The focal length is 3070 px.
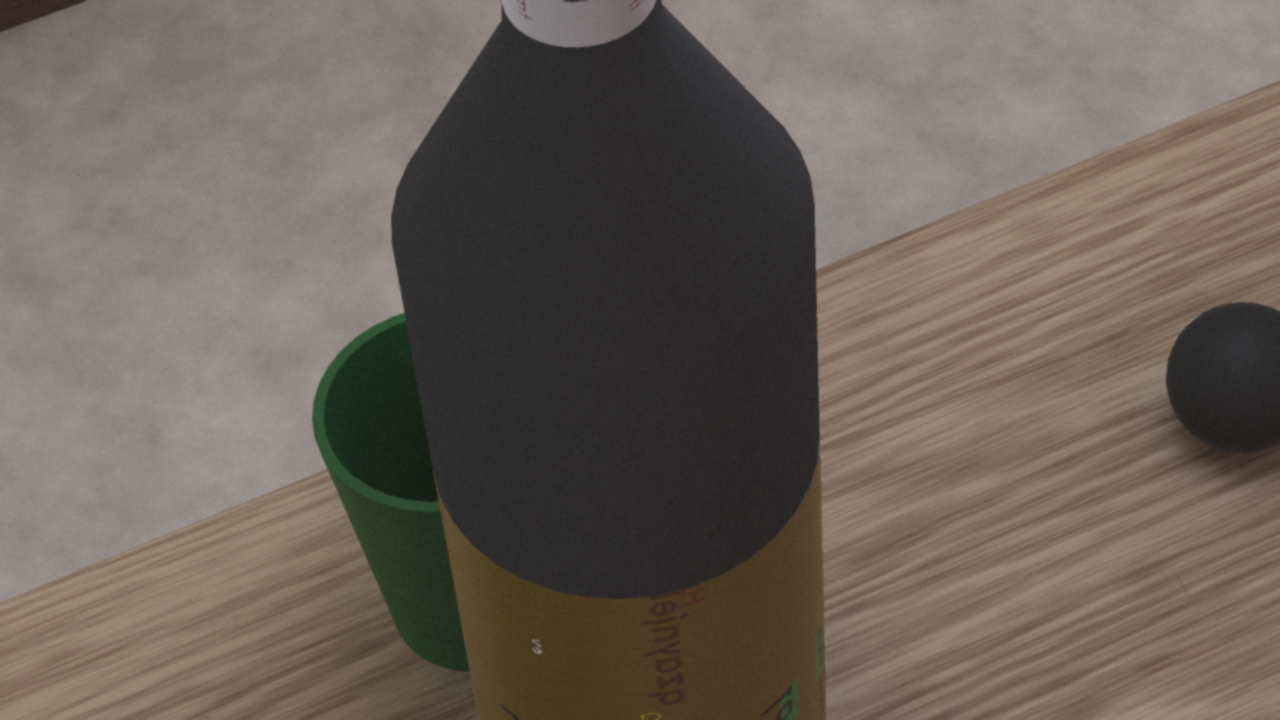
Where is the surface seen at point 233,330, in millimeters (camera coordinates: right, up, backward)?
(-284, 21, -2144)

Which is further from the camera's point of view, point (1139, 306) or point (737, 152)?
point (1139, 306)

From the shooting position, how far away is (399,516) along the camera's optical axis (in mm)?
774

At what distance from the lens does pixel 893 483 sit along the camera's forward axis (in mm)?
876

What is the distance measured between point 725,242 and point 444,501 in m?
0.113

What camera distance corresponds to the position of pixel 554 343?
606 mm

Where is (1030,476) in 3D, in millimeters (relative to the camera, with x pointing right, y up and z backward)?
(111, -33, -874)

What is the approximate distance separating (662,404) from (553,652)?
9.6 cm

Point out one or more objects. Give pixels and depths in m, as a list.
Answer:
- ball (1229, 377): 0.845 m

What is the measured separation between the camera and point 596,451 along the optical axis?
62.7 cm

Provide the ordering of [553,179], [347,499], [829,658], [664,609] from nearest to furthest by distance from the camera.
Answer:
[553,179] < [664,609] < [347,499] < [829,658]

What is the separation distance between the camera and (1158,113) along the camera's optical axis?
2.223 metres

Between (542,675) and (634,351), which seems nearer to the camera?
(634,351)

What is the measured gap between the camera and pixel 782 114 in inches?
88.36

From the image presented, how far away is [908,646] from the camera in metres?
0.840

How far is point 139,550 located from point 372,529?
115 millimetres

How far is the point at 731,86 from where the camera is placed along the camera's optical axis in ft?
2.020

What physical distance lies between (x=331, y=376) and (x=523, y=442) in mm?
178
